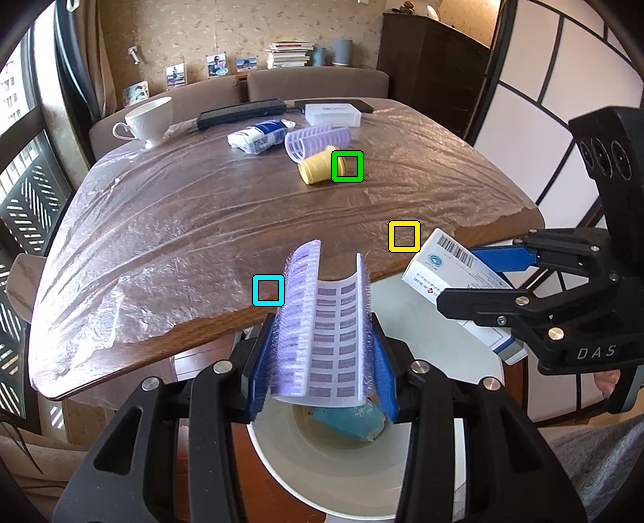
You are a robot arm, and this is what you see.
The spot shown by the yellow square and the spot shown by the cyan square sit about 12.1 centimeters from each other.
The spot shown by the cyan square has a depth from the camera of 16.3 centimeters.
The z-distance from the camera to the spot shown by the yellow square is 20.0 centimeters.
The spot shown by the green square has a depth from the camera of 25.8 centimeters.
